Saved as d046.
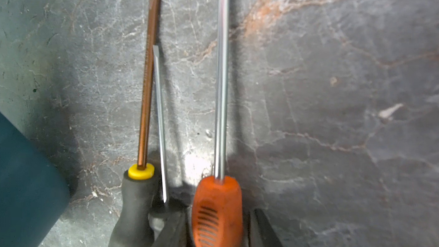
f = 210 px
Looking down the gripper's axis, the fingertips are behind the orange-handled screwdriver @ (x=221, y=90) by 2.3 cm.
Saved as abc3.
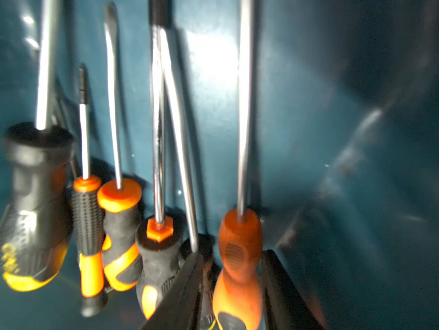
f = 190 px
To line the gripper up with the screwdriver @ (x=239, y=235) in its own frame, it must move 1.9 cm up.
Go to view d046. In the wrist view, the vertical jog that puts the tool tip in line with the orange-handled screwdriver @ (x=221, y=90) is 5.4 cm up.
